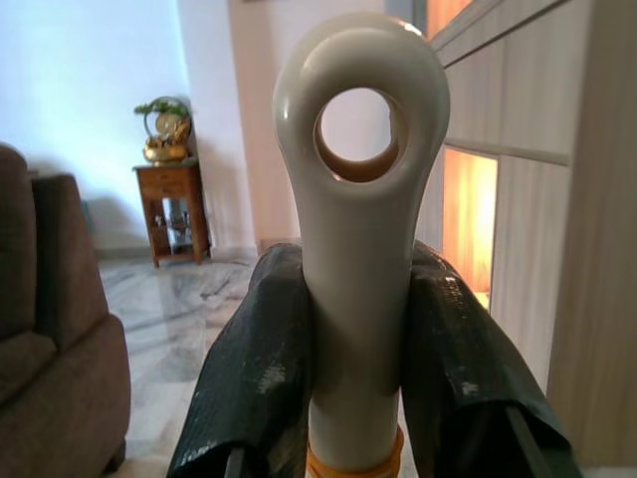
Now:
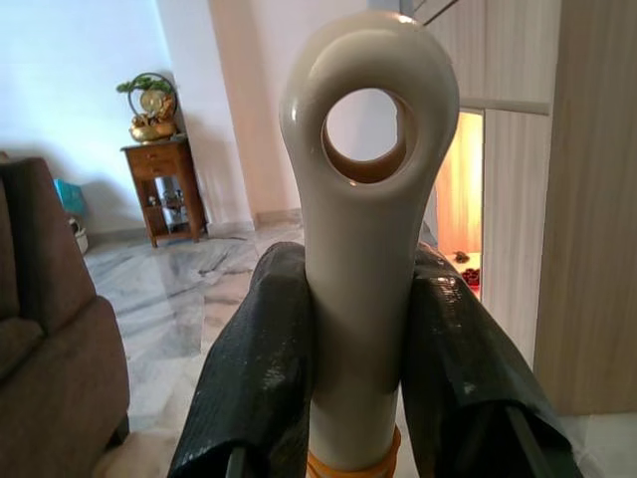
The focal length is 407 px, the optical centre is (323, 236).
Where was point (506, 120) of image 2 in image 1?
[522, 167]
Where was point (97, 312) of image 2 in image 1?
[108, 330]
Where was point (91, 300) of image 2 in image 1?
[103, 318]
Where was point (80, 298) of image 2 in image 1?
[93, 315]
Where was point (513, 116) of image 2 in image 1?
[530, 163]
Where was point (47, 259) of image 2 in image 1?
[67, 275]
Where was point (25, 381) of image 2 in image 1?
[34, 399]
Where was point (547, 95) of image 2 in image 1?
[567, 147]
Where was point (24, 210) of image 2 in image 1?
[51, 225]
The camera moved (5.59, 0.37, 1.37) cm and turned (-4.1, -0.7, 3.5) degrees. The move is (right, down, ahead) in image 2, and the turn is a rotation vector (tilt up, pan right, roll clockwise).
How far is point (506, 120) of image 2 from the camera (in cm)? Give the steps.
Match in image 1: (522, 167)
Lens distortion: small
With the camera's turn undone = (522, 167) rotated by (4.1, 0.7, -3.5) degrees = (526, 124)
Parallax in x = 526 − 506 = 20 px
Pixels from centre = 526 − 323 = 203 px
Depth = (focal length × move right − pixels from centre × move ahead) ÷ parallax = (407 × 5.59 − 203 × 1.37) ÷ 20 = (2275.13 − 278.11) ÷ 20 = 1997.02 ÷ 20 = 99.9 cm
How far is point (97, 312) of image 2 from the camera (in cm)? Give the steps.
Match in image 1: (108, 330)
Lens distortion: small
With the camera's turn undone = (108, 330) rotated by (4.1, 0.7, -3.5) degrees = (123, 312)
Parallax in x = 123 − 97 = 26 px
Pixels from centre = 123 − 323 = -200 px
Depth = (focal length × move right − pixels from centre × move ahead) ÷ parallax = (407 × 5.59 − (-200) × 1.37) ÷ 26 = (2275.13 − (-274)) ÷ 26 = 2549.13 ÷ 26 = 98.0 cm
